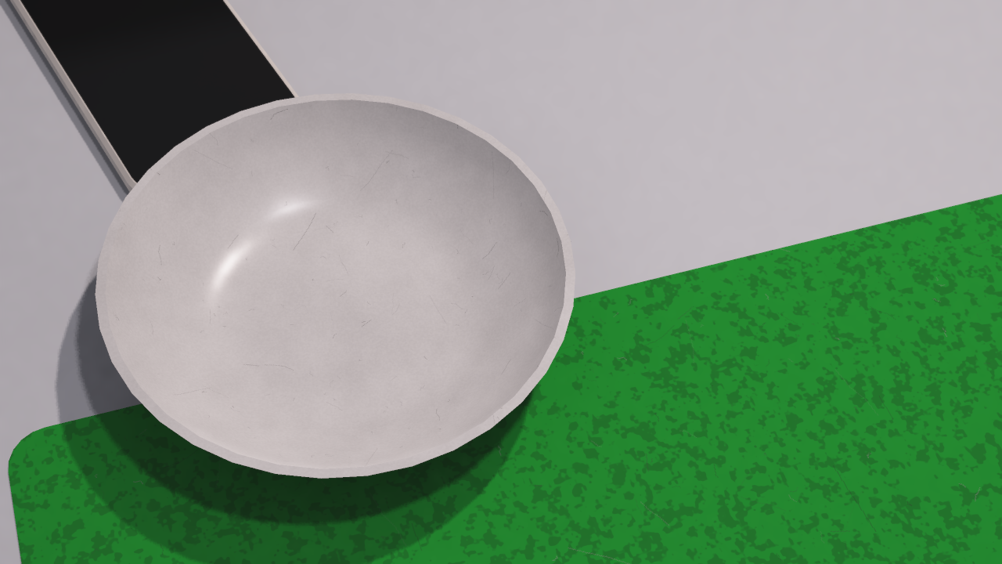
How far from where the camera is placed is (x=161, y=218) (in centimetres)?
46.7

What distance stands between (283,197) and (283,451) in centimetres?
10.3

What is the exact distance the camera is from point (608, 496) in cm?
43.9

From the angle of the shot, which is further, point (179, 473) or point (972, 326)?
point (972, 326)

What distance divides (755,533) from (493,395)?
0.09 m

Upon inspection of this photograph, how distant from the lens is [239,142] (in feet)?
1.58

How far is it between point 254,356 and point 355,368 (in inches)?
1.27

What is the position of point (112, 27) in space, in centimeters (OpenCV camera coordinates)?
(-14.6, -9.5, 53.7)

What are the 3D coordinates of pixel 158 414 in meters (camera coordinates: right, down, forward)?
(-0.099, 0.038, 0.412)

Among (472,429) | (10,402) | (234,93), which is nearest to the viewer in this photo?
(472,429)

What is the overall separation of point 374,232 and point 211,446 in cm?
11.2

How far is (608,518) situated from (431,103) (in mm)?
179

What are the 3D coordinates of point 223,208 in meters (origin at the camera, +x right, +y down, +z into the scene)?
(-0.093, -0.025, 0.481)

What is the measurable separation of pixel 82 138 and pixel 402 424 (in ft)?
0.56

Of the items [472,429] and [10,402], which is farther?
[10,402]

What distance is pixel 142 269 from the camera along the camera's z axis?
0.46m

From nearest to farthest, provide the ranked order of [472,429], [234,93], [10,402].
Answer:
[472,429] → [10,402] → [234,93]

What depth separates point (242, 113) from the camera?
18.98 inches

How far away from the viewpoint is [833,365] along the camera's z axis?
47.2 centimetres

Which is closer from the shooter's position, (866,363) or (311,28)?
(866,363)

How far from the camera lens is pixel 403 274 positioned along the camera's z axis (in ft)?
1.58

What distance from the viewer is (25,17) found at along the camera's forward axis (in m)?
0.54

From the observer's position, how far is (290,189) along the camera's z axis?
0.49 meters
